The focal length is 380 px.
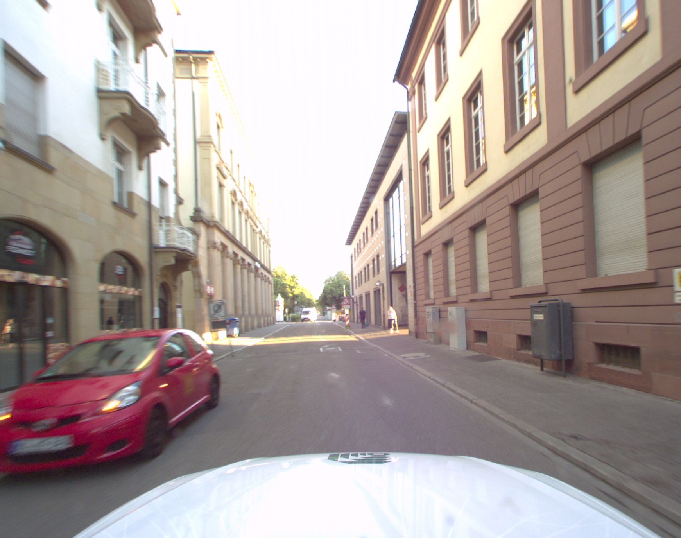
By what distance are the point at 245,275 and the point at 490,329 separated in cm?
2674

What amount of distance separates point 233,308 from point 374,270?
12183mm

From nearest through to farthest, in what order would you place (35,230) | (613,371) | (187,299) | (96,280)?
(613,371)
(35,230)
(96,280)
(187,299)

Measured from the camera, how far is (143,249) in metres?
14.4

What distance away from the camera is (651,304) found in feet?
18.3

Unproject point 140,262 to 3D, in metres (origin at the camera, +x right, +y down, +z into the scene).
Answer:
(-7.14, -0.16, 13.92)

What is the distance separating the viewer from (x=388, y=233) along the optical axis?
2807cm

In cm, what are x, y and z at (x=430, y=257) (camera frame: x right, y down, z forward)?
(416, -48, 1752)

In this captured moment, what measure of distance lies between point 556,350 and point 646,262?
91.1 inches

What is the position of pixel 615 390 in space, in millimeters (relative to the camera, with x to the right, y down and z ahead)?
(4346, 1899, 5662)

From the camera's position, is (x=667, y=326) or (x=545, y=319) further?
(x=545, y=319)

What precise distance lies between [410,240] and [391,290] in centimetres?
798

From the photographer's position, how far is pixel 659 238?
5.52m

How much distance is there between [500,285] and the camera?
10.1 metres

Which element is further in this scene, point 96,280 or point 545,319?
point 96,280

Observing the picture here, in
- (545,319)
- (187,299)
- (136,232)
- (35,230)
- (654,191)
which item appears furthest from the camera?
(187,299)

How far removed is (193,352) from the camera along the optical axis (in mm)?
5978

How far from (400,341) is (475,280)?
20.3ft

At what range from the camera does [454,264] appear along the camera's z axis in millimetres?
13826

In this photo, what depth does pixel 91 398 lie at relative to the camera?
12.8 ft

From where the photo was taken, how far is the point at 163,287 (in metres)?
16.5

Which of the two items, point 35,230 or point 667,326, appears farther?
point 35,230

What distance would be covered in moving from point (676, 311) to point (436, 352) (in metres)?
7.64
